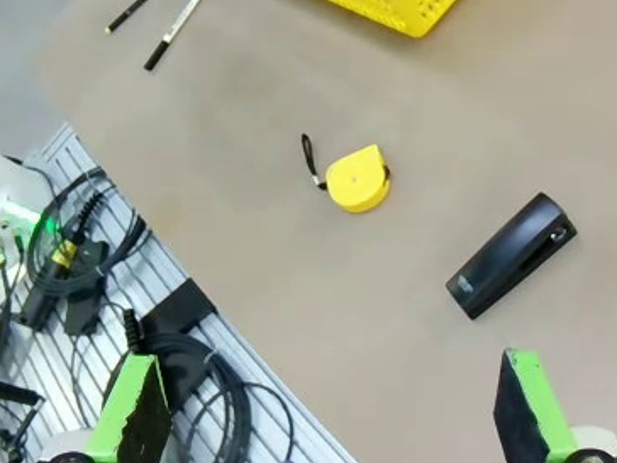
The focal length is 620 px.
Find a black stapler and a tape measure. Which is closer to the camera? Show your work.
Black stapler: at (538, 228), depth ~ 46.7 cm
Tape measure: at (358, 180), depth ~ 59.2 cm
Depths: 46.7 < 59.2
Closer: black stapler
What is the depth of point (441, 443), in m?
0.464
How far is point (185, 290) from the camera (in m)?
0.814
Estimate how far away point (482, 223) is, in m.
0.542
